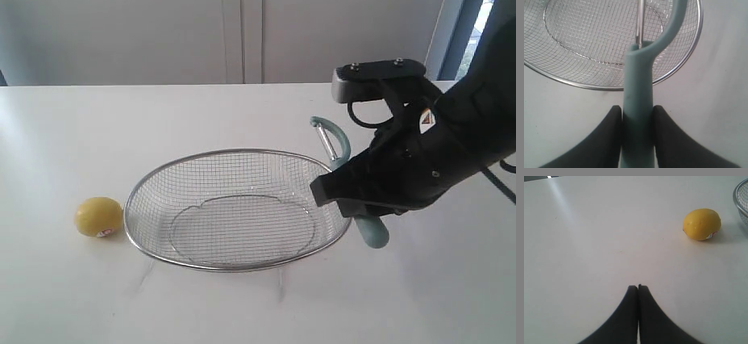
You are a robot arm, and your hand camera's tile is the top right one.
Determine whether the peeler at column 637, row 101 is located at a distance greater than 20 cm from the camera. Yes or no?
Answer: no
Determine the distance from pixel column 735, row 148 to pixel column 657, row 9. A rough figure will do. Answer in a sentence.
Answer: A string stretched from pixel column 735, row 148 to pixel column 657, row 9 would measure 25 cm.
is the basket at column 666, row 64 closer than 10 cm to the camera
Yes or no?
Answer: no
Checking: how far is the basket at column 666, row 64 from the peeler at column 637, row 101? A rough figure will do. Answer in a sentence.
Answer: The real-world distance between the basket at column 666, row 64 and the peeler at column 637, row 101 is approximately 18 cm.
Pixel column 581, row 61 is less than 14 cm from camera, true? Yes or no?
Answer: no
which of pixel column 671, row 161 and pixel column 657, row 9 does the camera see from farther away
Answer in a sentence.
Answer: Comparing pixel column 671, row 161 with pixel column 657, row 9, the object at greater depth is pixel column 657, row 9.
How far away from the viewer does pixel column 737, row 136 sit? A rough figure will do. Answer in a sentence.
Answer: The distance between the camera and pixel column 737, row 136 comes out to 25 cm.
